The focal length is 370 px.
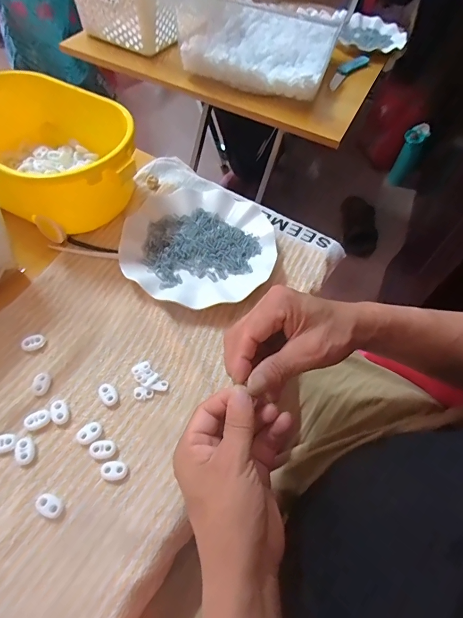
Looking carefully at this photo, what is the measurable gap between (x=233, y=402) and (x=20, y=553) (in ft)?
0.66

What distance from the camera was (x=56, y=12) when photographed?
1.02 meters

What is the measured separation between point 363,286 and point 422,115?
0.79m

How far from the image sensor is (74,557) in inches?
11.21

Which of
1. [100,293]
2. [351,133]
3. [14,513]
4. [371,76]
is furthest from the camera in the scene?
[351,133]

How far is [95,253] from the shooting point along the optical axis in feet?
1.47

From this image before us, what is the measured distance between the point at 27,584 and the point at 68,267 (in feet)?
0.98

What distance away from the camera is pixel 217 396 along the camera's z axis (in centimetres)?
30.3

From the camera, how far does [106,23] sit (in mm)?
787

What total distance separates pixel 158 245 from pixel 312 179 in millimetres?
1344

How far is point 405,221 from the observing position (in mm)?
1625

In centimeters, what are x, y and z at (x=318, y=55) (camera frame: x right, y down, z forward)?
(16.8, -49.1, 71.4)

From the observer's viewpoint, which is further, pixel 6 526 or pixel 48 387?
pixel 48 387

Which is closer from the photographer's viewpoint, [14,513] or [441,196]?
[14,513]

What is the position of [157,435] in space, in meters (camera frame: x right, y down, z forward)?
(-0.068, 0.117, 0.339)

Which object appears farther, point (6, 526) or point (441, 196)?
point (441, 196)

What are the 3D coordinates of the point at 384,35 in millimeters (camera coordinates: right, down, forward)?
(364, -652, 877)

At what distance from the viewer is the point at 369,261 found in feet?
5.87

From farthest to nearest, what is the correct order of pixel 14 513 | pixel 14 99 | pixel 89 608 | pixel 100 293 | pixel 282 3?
1. pixel 282 3
2. pixel 14 99
3. pixel 100 293
4. pixel 14 513
5. pixel 89 608

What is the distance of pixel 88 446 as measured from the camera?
0.33 m

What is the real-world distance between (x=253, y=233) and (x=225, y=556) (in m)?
0.35

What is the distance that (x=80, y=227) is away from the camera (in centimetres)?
44.0

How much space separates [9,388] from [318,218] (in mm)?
1648
